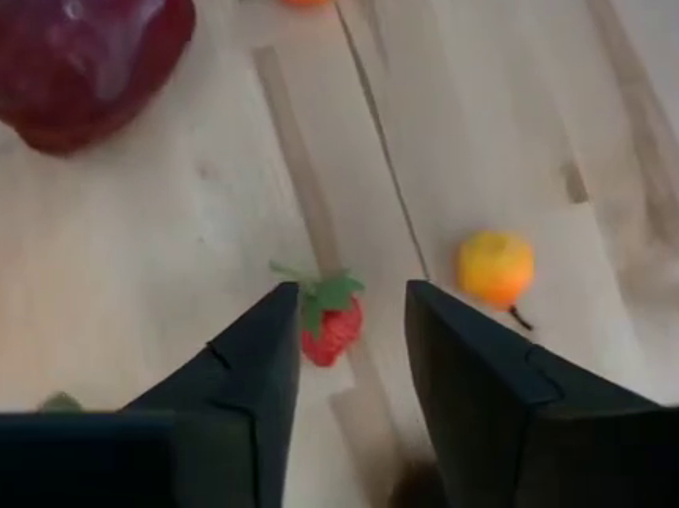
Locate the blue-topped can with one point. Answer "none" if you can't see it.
none
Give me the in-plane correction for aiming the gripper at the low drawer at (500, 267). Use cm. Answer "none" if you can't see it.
none
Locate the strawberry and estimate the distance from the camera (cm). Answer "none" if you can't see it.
(332, 324), 19.6 centimeters
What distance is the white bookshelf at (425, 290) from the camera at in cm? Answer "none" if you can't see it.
none
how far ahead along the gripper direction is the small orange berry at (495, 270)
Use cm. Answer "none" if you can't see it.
Around 9.1 centimeters.
